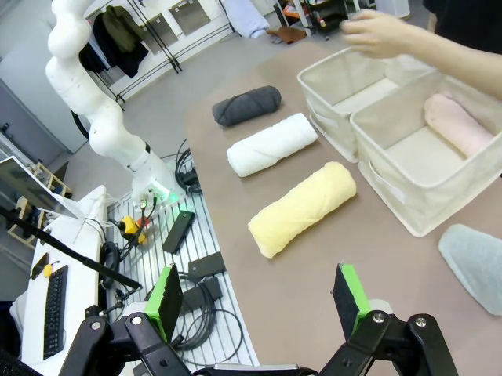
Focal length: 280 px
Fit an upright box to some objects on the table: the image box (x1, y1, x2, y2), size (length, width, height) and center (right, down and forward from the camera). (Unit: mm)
1. yellow rolled towel: [248, 162, 356, 258]; [216, 70, 73]; [105, 47, 542] mm
2. white rolled towel: [227, 113, 318, 177]; [210, 64, 74]; [55, -91, 679] mm

